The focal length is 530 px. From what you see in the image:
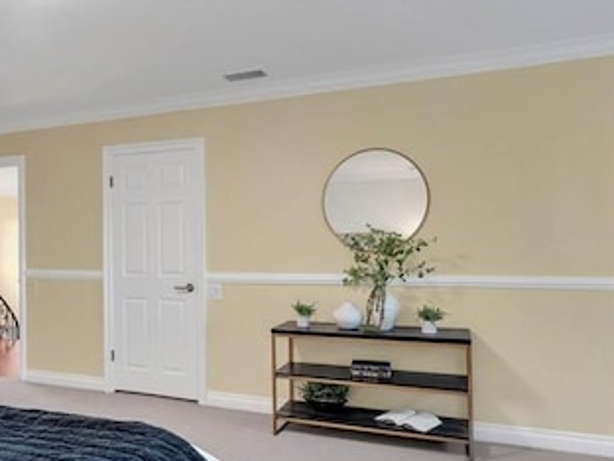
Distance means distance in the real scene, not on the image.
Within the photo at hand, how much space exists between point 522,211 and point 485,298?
23.4 inches

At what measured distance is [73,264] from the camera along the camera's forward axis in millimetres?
4531

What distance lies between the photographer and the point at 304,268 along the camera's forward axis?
3.98m

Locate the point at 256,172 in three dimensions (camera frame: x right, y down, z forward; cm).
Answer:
(-41, -44, 410)

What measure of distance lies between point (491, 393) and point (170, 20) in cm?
298

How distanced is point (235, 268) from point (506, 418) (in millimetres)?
2090

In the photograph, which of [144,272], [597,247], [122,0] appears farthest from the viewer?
[144,272]

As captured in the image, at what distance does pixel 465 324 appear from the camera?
12.1 feet

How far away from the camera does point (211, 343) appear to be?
4150mm

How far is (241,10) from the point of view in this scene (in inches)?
109

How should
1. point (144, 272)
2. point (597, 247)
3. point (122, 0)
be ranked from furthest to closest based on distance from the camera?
point (144, 272)
point (597, 247)
point (122, 0)

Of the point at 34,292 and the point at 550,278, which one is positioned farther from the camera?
the point at 34,292

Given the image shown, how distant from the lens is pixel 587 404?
3.49m

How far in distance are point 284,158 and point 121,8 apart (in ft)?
5.59

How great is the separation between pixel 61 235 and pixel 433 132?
3.23m

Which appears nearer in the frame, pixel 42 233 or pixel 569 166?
pixel 569 166

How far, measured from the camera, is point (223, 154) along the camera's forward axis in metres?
4.16

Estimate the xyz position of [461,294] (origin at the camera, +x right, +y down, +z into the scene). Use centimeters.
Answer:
(98, 43, 369)

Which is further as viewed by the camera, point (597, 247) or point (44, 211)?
point (44, 211)

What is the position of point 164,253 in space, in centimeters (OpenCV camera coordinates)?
(-120, 19, 431)

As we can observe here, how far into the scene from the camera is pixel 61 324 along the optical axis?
4.55m

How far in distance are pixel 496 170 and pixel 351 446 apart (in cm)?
198

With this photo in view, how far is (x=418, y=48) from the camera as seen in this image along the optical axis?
11.4 ft
